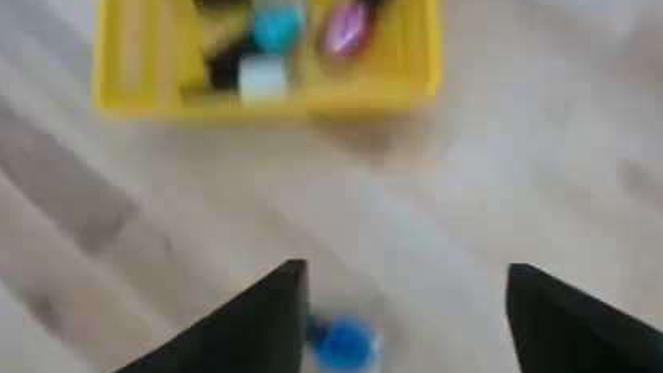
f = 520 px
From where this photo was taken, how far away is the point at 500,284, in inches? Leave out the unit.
10.0

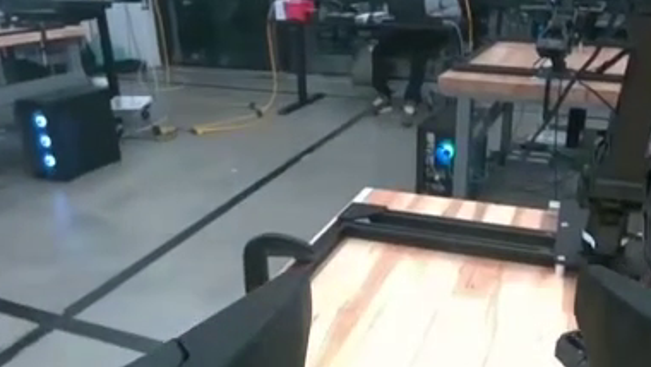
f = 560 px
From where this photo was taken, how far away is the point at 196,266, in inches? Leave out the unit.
99.9

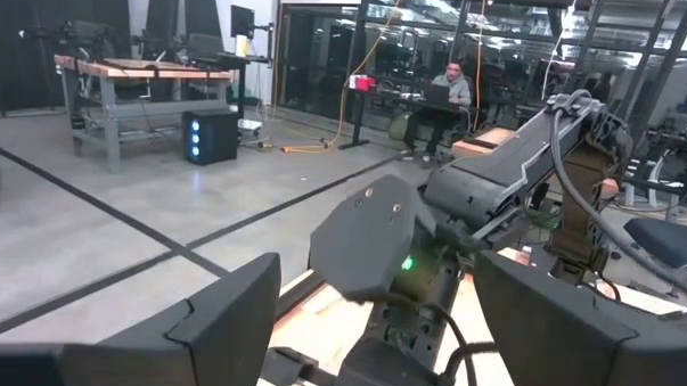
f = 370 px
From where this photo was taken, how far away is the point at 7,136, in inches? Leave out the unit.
148.9

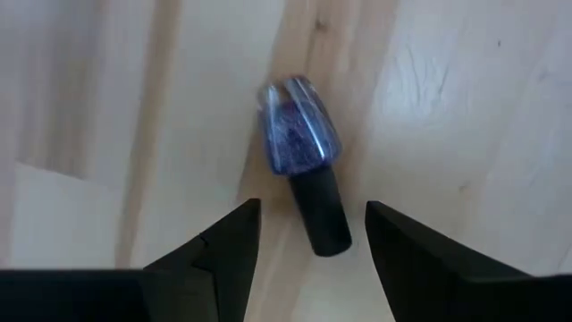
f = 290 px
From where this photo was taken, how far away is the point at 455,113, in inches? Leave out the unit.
4.1

